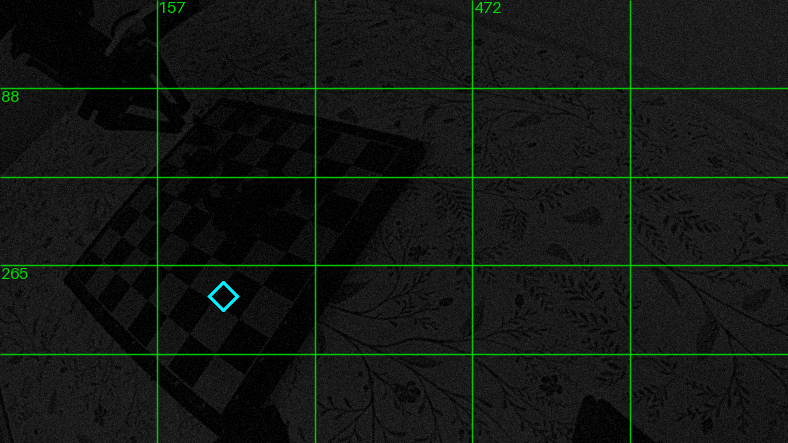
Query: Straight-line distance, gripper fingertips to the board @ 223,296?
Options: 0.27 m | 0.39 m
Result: 0.27 m
